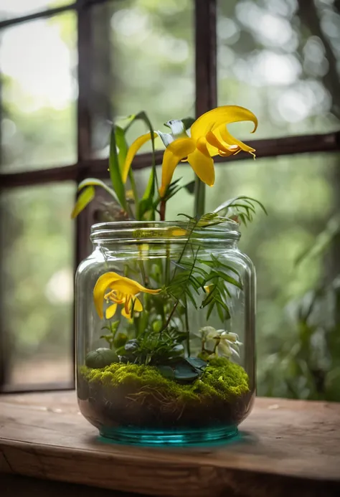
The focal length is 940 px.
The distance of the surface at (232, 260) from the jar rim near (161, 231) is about 8 cm.
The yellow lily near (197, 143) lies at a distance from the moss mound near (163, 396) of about 20 cm.
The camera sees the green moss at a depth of 74 cm.
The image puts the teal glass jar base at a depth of 75 cm.
